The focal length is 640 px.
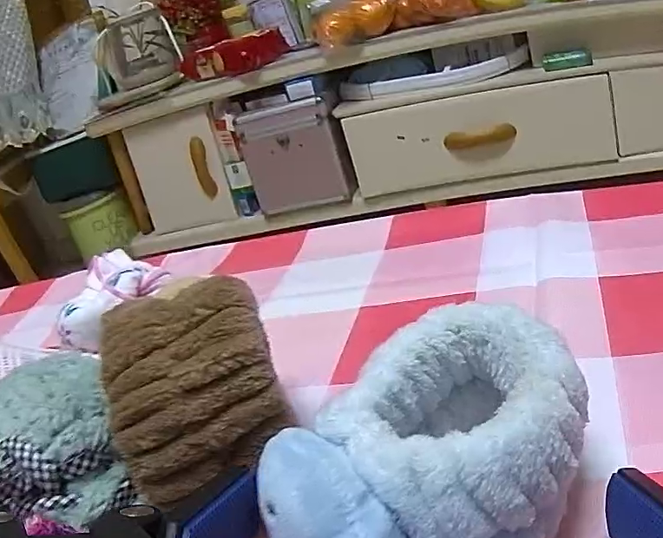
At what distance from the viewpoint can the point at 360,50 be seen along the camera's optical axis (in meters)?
1.233

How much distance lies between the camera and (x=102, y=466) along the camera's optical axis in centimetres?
17.8

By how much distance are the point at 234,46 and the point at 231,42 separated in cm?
1.2

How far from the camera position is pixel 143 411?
0.542 feet

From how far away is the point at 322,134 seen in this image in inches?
51.71

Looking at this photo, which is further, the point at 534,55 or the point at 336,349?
the point at 534,55

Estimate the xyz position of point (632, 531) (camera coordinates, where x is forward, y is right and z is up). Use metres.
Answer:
(0.103, 0.053, -0.047)

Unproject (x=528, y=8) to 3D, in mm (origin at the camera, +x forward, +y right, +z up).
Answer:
(1134, 352, 499)

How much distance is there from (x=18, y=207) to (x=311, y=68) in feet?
3.191

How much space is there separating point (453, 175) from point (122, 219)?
86.0cm

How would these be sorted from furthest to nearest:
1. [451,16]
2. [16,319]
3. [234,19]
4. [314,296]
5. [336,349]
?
[234,19]
[451,16]
[16,319]
[314,296]
[336,349]

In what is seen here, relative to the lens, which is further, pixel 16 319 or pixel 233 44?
pixel 233 44

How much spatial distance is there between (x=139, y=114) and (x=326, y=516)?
1.437 m

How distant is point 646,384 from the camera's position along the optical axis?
183mm

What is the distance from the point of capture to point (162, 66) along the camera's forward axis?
1448mm

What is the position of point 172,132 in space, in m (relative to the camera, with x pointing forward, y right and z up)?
(1.437, -0.364, 0.309)

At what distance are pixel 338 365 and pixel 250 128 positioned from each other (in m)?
1.163

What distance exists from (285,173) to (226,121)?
178mm

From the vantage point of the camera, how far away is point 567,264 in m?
0.263

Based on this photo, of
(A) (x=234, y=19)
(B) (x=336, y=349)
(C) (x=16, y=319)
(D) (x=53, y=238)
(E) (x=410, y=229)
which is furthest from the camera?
(D) (x=53, y=238)

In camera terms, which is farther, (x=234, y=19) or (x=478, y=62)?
(x=234, y=19)

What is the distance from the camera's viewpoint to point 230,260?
1.235ft

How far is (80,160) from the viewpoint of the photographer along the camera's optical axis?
158.8 cm
